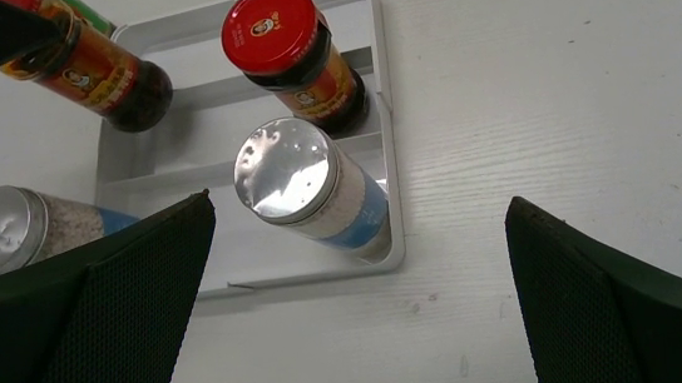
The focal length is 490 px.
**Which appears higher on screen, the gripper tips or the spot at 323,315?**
The gripper tips

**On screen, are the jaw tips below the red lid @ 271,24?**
Yes

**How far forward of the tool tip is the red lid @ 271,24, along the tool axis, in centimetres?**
~17.8 centimetres

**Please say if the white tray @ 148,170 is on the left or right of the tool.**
Left

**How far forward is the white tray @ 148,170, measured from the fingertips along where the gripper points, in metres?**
~0.201 metres

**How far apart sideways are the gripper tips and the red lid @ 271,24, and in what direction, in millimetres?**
Left: 63 millimetres

